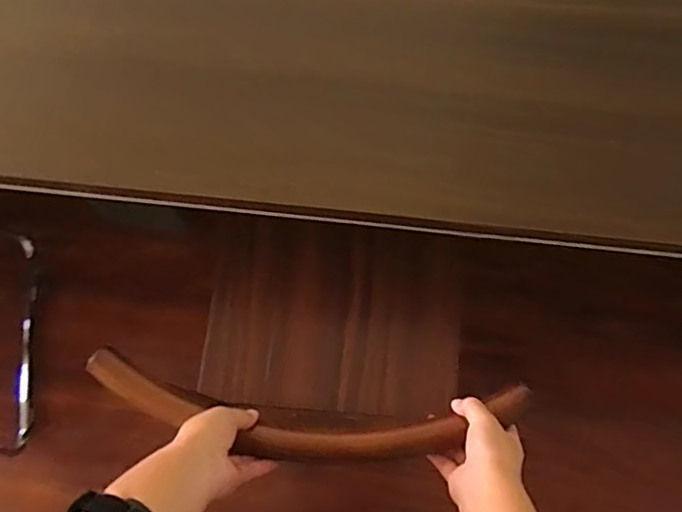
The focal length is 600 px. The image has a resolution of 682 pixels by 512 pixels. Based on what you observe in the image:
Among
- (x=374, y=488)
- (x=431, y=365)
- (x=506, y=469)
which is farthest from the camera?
(x=374, y=488)

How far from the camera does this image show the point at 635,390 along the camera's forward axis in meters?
1.262

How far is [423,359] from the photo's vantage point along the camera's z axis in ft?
2.932

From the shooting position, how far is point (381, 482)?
3.913ft

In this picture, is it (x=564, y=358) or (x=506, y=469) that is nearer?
(x=506, y=469)

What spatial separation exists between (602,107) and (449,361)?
0.416 meters

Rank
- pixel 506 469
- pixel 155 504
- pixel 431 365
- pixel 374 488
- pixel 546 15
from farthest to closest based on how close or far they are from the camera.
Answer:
pixel 374 488, pixel 431 365, pixel 546 15, pixel 506 469, pixel 155 504

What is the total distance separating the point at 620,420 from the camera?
1269 millimetres

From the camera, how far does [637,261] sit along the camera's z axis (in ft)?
4.061

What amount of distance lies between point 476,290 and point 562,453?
16.10 inches

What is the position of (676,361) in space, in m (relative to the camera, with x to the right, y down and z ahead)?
(0.688, 0.217, 1.223)

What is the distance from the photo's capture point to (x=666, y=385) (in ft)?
4.042

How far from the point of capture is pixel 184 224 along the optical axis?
1.266 m

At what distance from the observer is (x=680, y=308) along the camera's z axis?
1.210 meters

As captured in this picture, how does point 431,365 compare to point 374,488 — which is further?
point 374,488

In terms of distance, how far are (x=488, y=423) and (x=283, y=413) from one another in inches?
15.80

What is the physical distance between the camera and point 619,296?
1.257m

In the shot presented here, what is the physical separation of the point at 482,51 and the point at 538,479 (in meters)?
0.970

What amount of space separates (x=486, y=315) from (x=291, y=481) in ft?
1.802

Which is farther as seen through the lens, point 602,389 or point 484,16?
point 602,389

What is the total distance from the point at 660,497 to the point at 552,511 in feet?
0.717

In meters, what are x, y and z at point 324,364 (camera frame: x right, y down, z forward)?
(-0.026, 0.163, 0.898)

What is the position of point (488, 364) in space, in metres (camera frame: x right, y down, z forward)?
(0.332, 0.244, 1.340)
